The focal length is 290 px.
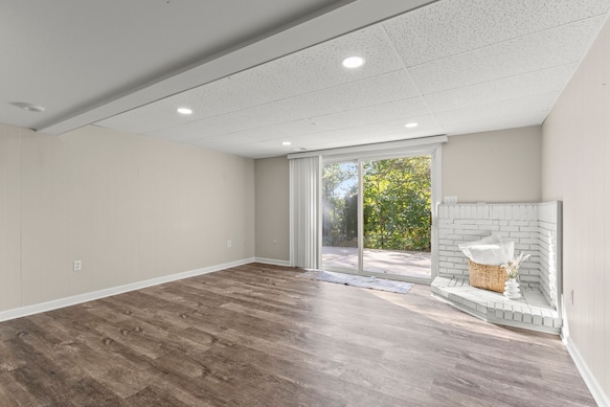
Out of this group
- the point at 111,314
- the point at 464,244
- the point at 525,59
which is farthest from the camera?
the point at 464,244

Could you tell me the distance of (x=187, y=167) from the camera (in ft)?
16.4

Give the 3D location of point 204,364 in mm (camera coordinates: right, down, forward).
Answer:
(-764, 1222, 2187)

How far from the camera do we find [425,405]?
1756 mm

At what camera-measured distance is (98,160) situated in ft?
12.8

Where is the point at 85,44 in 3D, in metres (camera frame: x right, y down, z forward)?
(-1.38, -1.00, 1.82)

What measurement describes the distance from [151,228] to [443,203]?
14.5 ft

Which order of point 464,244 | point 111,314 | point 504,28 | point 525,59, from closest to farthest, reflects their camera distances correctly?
1. point 504,28
2. point 525,59
3. point 111,314
4. point 464,244

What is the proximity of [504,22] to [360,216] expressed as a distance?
368 cm

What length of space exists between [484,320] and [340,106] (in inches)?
105

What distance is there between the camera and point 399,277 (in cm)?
471

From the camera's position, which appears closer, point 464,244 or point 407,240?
point 464,244

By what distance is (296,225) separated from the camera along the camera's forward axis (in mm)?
5774

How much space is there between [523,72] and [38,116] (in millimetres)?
4600

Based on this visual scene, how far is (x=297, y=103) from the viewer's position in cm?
293

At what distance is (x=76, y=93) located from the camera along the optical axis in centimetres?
257

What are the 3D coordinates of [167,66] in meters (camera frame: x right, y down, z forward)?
(-1.01, -1.01, 2.14)

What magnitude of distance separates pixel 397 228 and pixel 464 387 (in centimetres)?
316

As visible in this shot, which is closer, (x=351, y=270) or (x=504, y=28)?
(x=504, y=28)

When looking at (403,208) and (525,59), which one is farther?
(403,208)

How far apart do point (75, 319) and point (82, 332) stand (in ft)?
1.49

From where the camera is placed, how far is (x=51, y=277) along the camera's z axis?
136 inches

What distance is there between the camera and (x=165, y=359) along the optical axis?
7.41 ft
